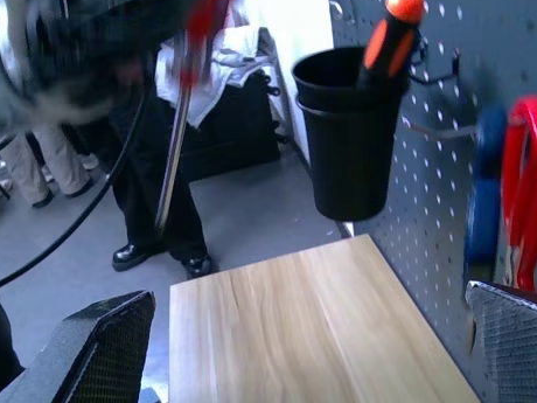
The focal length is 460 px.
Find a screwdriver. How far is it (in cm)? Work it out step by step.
Position in the image: (395, 41)
Endpoints: (373, 33), (414, 50)
Size in the image = sqrt((414 - 373)^2 + (50 - 33)^2) = 44 px
Physical size: about 2.8 cm
Distance from the camera = focal length * physical size / size in the image = 460 * 2.8 / 44 = 29.3 cm
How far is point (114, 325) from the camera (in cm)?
8.0
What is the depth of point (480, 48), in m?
0.271
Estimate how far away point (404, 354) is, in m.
0.471
